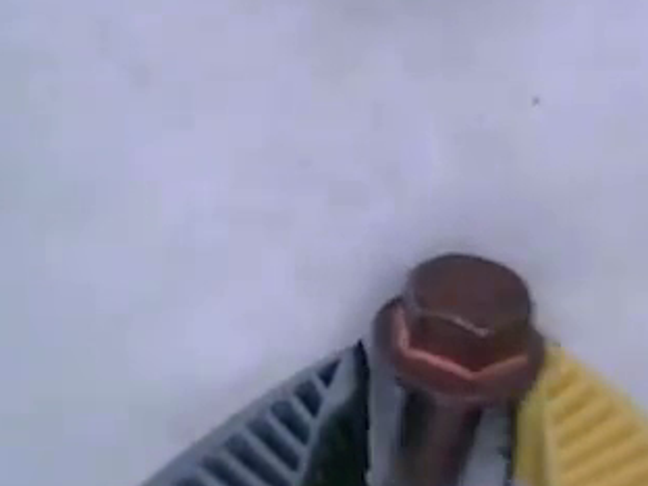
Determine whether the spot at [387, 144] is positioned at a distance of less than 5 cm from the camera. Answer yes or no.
No.
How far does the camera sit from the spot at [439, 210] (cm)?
Close to 12.0 cm.
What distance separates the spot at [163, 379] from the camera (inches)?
Approximately 5.4 in.
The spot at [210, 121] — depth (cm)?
11.9 cm from the camera.
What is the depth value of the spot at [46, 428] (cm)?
Roughly 14.3 cm from the viewpoint.
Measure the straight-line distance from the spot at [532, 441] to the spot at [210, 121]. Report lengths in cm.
About 5.6 cm apart.
